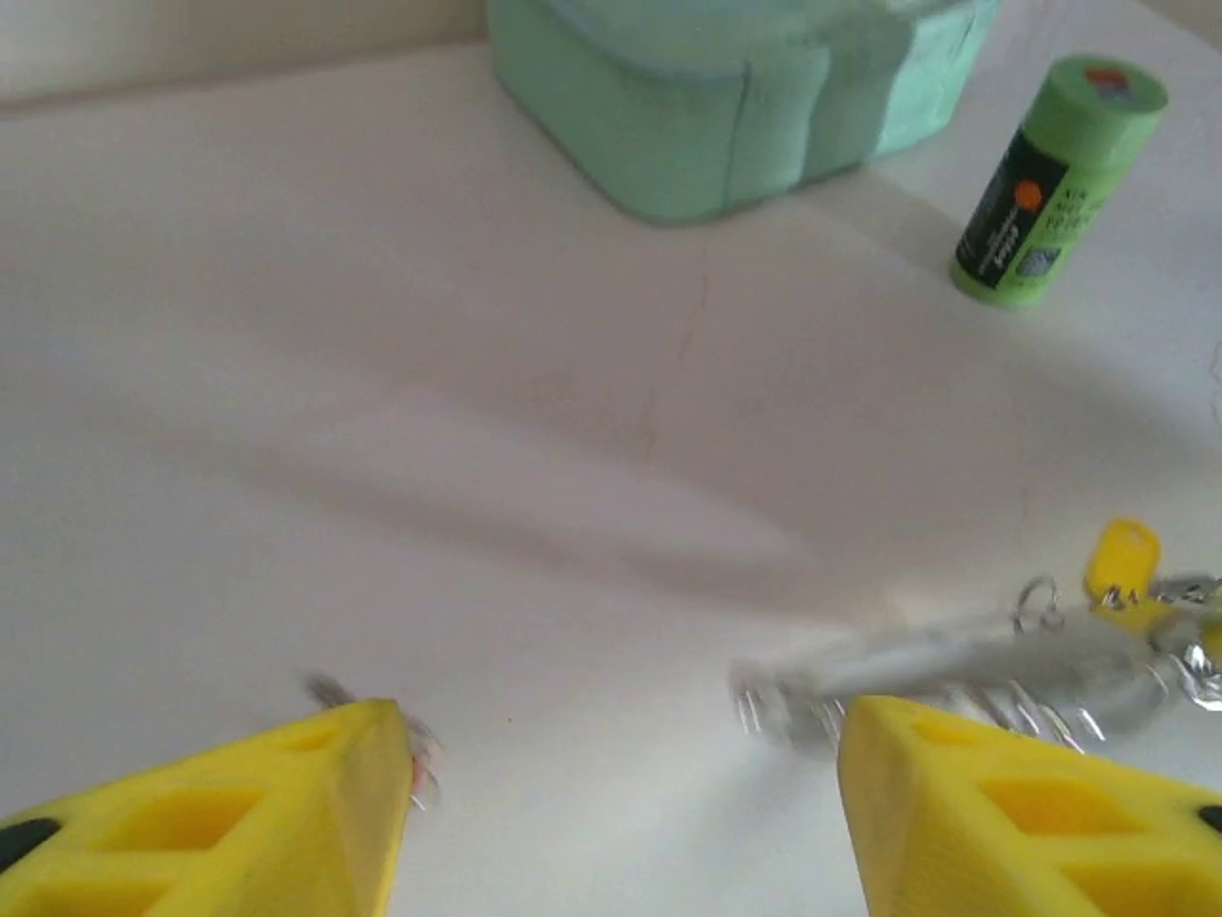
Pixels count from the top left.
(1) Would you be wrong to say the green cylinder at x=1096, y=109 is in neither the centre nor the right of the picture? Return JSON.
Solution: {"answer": "yes"}
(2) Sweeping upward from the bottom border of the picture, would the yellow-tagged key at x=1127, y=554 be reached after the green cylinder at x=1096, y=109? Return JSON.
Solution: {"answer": "no"}
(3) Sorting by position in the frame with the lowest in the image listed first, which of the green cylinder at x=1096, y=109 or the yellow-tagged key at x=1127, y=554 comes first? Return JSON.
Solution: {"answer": "the yellow-tagged key"}
